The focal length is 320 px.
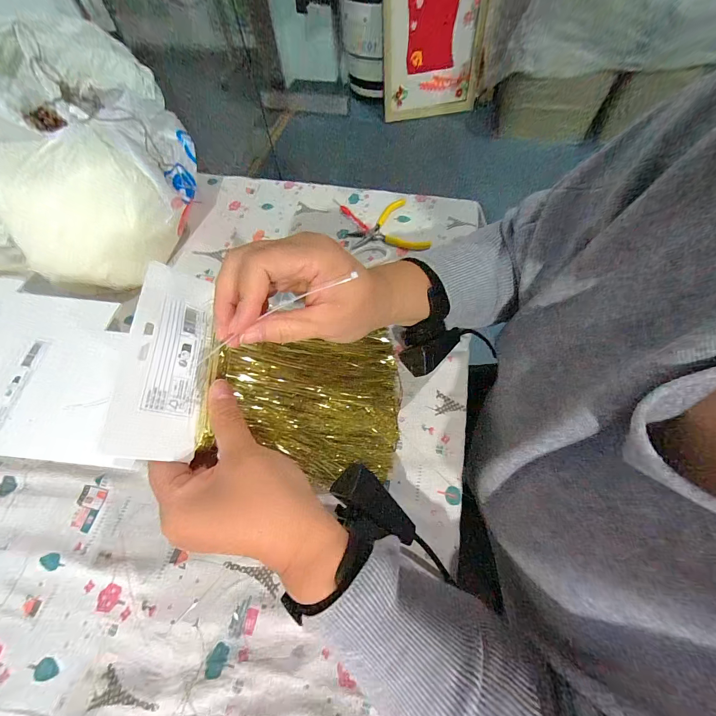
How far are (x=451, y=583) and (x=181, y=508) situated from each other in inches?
8.44

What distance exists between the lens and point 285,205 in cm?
50.2

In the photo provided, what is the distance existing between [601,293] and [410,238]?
26.9 centimetres

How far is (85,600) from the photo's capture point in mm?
273

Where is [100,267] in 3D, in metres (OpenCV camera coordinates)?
(-0.309, -0.109, 0.385)

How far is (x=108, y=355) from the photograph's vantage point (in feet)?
1.065

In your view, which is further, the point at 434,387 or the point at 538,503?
the point at 434,387

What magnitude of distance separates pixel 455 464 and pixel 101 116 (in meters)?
0.532

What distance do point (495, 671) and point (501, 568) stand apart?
0.218 ft

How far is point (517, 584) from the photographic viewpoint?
0.249 meters

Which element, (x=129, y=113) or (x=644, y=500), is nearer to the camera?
(x=644, y=500)

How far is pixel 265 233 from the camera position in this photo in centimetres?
47.8

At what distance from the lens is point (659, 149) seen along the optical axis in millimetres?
192

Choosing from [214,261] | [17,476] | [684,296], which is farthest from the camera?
[214,261]

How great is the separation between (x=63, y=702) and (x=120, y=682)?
0.142 ft

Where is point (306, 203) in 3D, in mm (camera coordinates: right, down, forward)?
(-81, -241, 501)

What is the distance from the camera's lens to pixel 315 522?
199 mm

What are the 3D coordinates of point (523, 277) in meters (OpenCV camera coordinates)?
(0.158, -0.077, 0.305)

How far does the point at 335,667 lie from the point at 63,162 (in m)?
0.538

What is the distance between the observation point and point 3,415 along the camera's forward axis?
295 millimetres

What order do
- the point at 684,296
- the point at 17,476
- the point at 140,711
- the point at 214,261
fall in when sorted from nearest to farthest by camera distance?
the point at 684,296, the point at 140,711, the point at 17,476, the point at 214,261

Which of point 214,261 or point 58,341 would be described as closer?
point 58,341

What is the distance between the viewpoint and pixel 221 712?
0.236m
